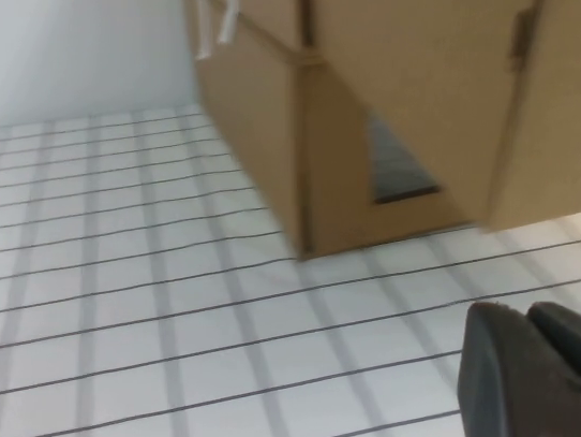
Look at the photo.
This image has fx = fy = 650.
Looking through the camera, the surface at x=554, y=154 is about 23.6 cm away.
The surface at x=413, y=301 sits 40.9 cm from the camera.
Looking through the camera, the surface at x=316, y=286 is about 42.6 cm away.
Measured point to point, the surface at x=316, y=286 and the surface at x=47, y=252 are 20.4 cm apart.
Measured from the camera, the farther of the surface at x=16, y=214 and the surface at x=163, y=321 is the surface at x=16, y=214.
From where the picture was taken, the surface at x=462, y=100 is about 24.5 cm away.
